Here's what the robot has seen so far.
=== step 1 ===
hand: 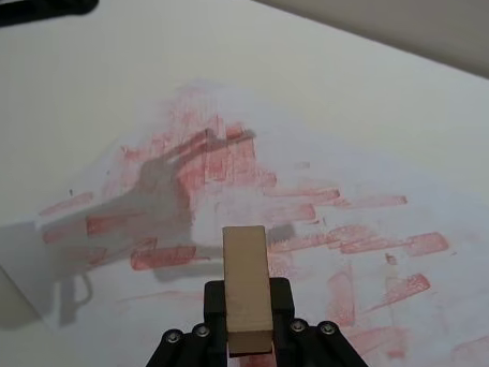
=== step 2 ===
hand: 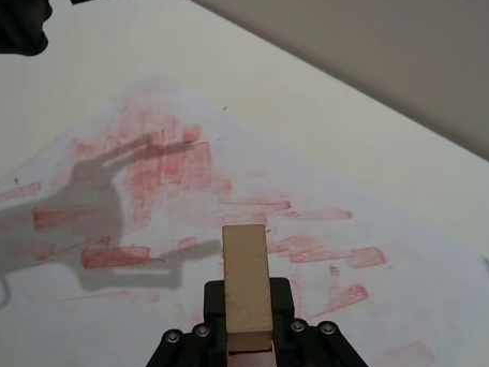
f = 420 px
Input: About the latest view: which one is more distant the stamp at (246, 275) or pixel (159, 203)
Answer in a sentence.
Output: Seen from the camera, of the stamp at (246, 275) and pixel (159, 203) the further one is pixel (159, 203).
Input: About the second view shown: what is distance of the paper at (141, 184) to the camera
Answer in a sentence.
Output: The camera sees the paper at (141, 184) at a depth of 28.3 centimetres.
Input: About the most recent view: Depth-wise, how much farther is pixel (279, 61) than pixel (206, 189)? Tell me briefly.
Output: Depth-wise, pixel (279, 61) exceeds pixel (206, 189) by 5.9 centimetres.
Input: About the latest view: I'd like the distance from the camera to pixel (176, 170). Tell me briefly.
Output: Pixel (176, 170) lies at roughly 28.6 centimetres from the camera.
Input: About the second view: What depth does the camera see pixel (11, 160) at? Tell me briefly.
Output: In camera coordinates, pixel (11, 160) has a depth of 30.8 centimetres.
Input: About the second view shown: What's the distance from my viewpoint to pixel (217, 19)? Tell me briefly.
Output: The depth of pixel (217, 19) is 37.2 centimetres.
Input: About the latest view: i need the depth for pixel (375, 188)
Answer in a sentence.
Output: Seen from the camera, pixel (375, 188) lies at a depth of 26.3 centimetres.
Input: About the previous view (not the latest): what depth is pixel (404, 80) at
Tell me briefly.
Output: The camera is separated from pixel (404, 80) by 28.5 centimetres.
